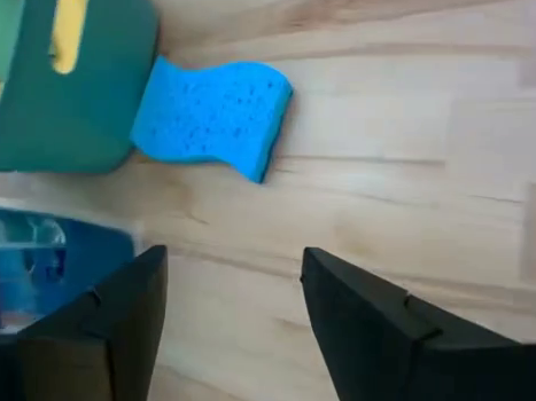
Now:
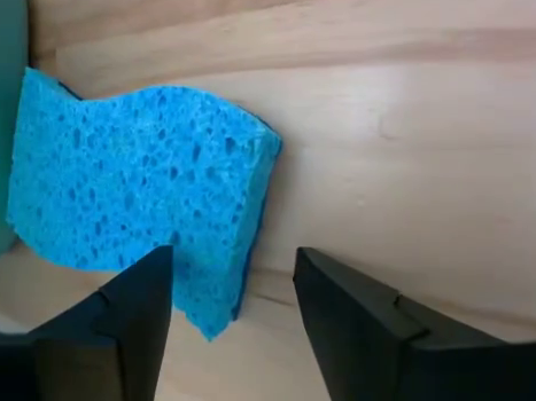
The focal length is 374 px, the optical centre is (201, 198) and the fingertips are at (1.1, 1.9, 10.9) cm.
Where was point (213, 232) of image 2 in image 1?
[257, 125]
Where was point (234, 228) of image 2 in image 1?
[267, 123]
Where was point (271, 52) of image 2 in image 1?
[291, 51]
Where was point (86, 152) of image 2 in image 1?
[190, 95]
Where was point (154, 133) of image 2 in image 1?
[231, 83]
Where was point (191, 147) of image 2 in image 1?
[249, 88]
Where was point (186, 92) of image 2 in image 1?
[250, 64]
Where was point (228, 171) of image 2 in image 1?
[268, 97]
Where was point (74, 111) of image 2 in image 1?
[184, 75]
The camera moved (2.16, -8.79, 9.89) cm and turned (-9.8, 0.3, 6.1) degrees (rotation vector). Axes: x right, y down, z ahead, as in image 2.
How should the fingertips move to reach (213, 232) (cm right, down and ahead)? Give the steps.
Same point in image 1: (257, 125)
Lens distortion: small
With the camera's turn undone = (257, 125) rotated by (9.8, -0.3, -6.1) degrees = (246, 50)
Parallax in y = 50 − 232 = -182 px
Pixels from centre = 50 − 198 = -148 px
Depth = (focal length × move down − pixels from centre × move ahead) ÷ parallax = (374 × (-8.79) − (-148) × 9.89) ÷ (-182) = (-3287.46 − (-1463.72)) ÷ (-182) = -1823.74 ÷ (-182) = 10.0 cm
Right of the camera = (x − centre x) × depth ÷ focal length = (213 − 201) × 10.0 ÷ 374 = 0.3 cm
Down from the camera = (y − centre y) × depth ÷ focal length = (232 − 198) × 10.0 ÷ 374 = 0.9 cm
From the fingertips = (right, down, depth) − fingertips = (0.3, 0.9, 10.0) − (1.1, 1.9, 10.9) = (-0.8, -1.0, -0.9) cm
Would closing now pinch that exact spot? maybe
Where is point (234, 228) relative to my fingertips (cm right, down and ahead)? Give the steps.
Same point in image 1: (267, 123)
Lens distortion: small
With the camera's turn undone = (267, 123) rotated by (9.8, -0.3, -6.1) degrees = (256, 47)
Parallax in y = 47 − 228 = -181 px
Pixels from centre = 47 − 198 = -151 px
Depth = (focal length × move down − pixels from centre × move ahead) ÷ parallax = (374 × (-8.79) − (-151) × 9.89) ÷ (-181) = (-3287.46 − (-1493.39)) ÷ (-181) = -1794.07 ÷ (-181) = 9.9 cm
Right of the camera = (x − centre x) × depth ÷ focal length = (234 − 201) × 9.9 ÷ 374 = 0.9 cm
Down from the camera = (y − centre y) × depth ÷ focal length = (228 − 198) × 9.9 ÷ 374 = 0.8 cm
From the fingertips = (right, down, depth) − fingertips = (0.9, 0.8, 9.9) − (1.1, 1.9, 10.9) = (-0.2, -1.1, -1.0) cm
Would closing now pinch that exact spot? maybe
